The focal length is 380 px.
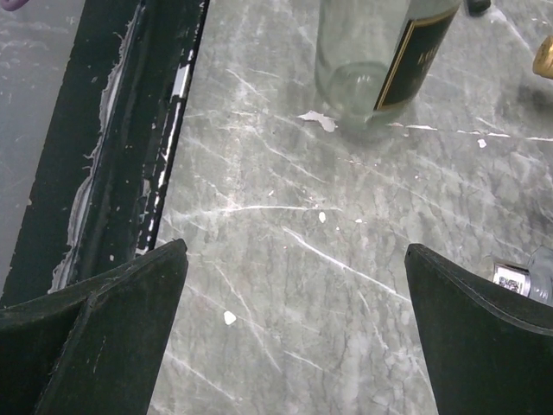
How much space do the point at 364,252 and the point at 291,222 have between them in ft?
0.203

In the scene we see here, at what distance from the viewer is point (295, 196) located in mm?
306

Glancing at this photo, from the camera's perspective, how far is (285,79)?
0.330 metres

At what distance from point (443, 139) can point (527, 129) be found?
0.068 m

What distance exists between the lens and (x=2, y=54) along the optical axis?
38.1cm

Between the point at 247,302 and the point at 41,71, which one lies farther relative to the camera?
the point at 41,71

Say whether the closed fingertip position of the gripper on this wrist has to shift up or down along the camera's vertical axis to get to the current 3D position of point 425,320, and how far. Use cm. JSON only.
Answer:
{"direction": "down", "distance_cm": 1.9}

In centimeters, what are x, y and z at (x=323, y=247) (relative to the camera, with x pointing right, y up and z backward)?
(3.7, -3.2, -29.4)

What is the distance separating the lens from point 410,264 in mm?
137

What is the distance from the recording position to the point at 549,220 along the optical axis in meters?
0.268

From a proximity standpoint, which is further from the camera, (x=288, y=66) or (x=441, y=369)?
(x=288, y=66)

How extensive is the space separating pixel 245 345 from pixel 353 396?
0.088 metres

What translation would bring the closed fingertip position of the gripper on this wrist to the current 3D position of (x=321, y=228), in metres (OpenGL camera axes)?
(0.029, 0.001, -0.148)

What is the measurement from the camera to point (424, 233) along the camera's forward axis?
283 mm

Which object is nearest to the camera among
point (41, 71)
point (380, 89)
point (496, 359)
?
point (496, 359)

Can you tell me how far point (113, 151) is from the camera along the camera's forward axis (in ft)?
1.117

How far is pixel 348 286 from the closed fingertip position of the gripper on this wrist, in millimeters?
150

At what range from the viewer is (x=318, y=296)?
0.287m

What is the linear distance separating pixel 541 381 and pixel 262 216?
257mm

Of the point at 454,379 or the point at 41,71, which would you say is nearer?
the point at 454,379

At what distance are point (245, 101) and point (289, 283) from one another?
161 millimetres

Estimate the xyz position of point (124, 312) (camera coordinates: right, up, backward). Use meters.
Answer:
(-0.041, -0.029, -0.106)

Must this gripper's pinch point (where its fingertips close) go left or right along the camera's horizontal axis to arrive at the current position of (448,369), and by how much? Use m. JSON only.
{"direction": "right", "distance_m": 0.040}

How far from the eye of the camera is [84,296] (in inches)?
3.70

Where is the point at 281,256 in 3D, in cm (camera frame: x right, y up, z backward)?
(0.4, -3.9, -29.8)

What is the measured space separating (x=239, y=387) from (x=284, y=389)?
3.4 cm

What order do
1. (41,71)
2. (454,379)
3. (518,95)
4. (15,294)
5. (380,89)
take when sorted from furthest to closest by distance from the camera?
(41,71), (15,294), (518,95), (380,89), (454,379)
